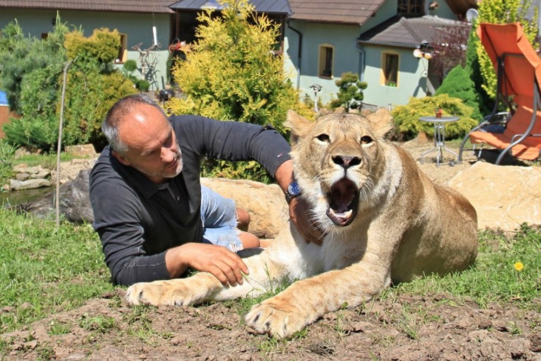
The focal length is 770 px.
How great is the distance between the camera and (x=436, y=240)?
5.20m

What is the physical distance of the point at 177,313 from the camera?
4176 mm

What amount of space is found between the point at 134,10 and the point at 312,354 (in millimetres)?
27374

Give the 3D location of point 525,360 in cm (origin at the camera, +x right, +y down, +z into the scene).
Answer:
(123, 87, 372)

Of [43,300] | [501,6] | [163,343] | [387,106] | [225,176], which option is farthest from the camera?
[387,106]

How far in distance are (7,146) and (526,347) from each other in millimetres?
15816

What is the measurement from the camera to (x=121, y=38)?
1201 inches

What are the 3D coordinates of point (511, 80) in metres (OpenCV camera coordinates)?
(4.41, -1.82, 14.07)

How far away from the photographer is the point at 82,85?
61.7ft

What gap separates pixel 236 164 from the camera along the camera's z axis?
9883 mm

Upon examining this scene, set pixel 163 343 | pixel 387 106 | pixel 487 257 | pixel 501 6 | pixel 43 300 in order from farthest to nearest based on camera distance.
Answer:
1. pixel 387 106
2. pixel 501 6
3. pixel 487 257
4. pixel 43 300
5. pixel 163 343

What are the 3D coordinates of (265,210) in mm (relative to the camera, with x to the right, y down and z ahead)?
(-49, 317, 8203)

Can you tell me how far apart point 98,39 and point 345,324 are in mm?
17642

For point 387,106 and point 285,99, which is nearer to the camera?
point 285,99

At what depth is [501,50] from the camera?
546 inches

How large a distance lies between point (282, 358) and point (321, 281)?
0.77 meters

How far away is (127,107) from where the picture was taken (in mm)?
4855

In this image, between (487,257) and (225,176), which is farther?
(225,176)

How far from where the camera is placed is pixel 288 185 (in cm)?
494

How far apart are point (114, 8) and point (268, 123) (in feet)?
68.5

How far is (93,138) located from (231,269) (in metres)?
16.0

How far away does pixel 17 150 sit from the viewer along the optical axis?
63.0ft

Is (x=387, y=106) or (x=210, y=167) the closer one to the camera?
(x=210, y=167)
